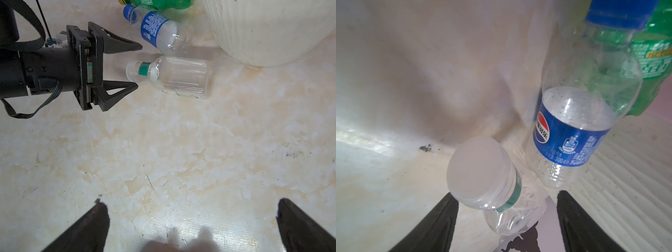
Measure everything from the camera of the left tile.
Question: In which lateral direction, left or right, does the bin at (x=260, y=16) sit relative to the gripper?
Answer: Right.

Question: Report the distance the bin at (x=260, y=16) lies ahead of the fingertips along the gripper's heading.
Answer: Approximately 134 mm.

